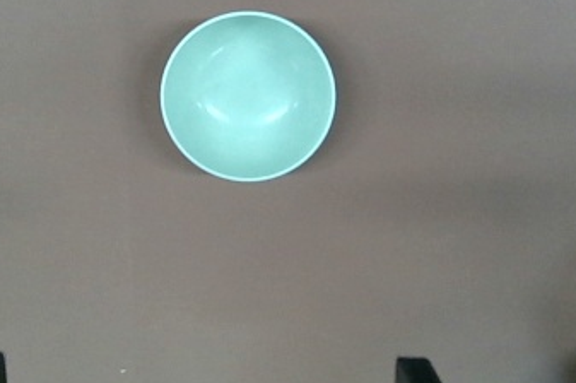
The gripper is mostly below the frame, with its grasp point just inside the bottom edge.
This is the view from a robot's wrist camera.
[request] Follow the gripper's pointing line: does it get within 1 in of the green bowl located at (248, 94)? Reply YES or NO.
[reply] NO
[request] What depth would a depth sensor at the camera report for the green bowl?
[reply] 22.3 in
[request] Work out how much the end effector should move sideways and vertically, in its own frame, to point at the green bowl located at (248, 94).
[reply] right: 0.5 in, up: 1.7 in
